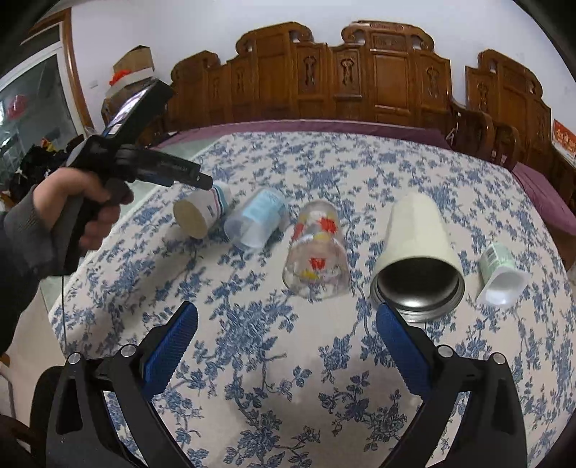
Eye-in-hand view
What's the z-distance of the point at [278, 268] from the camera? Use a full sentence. In this image, the depth of the point at [278, 268] is roughly 271 millimetres.
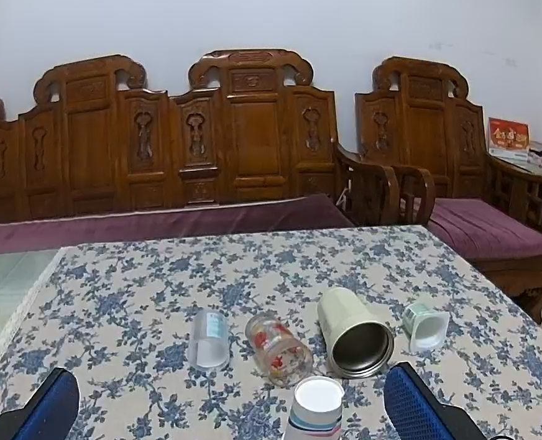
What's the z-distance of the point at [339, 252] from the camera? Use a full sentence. In this image, the depth of the point at [339, 252] is roughly 874 millimetres.
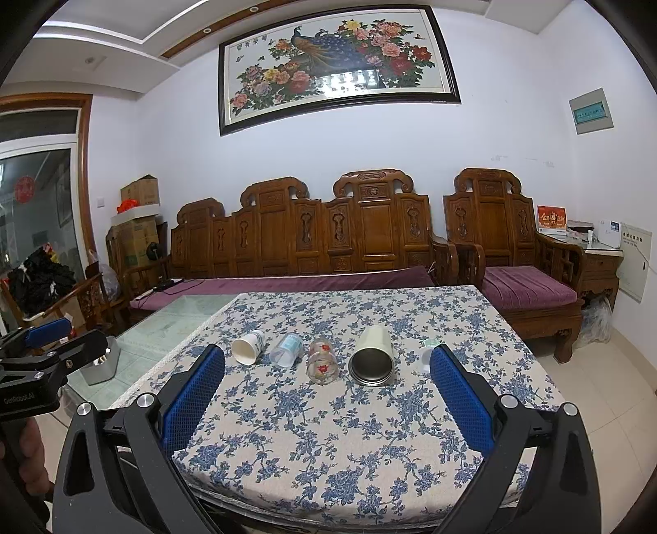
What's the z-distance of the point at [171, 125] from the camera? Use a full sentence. In this image, the depth of the point at [171, 125] is roughly 1739 millimetres.
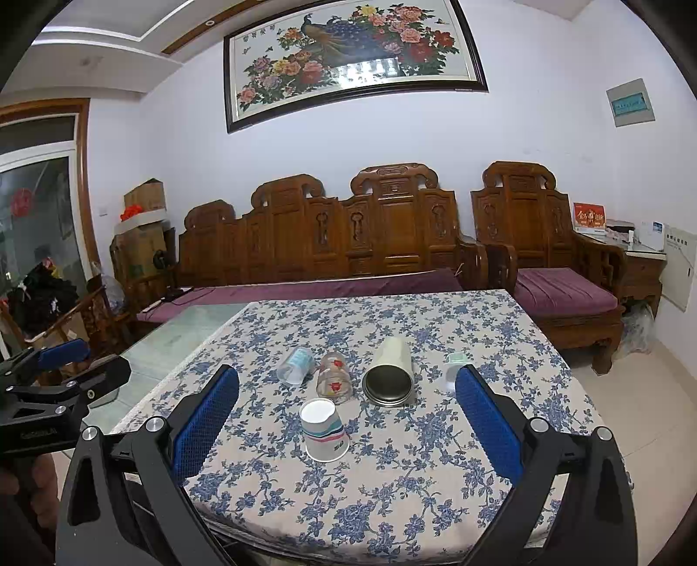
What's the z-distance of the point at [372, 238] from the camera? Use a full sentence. In this image, the depth of the point at [372, 238] is roughly 1572 millimetres.
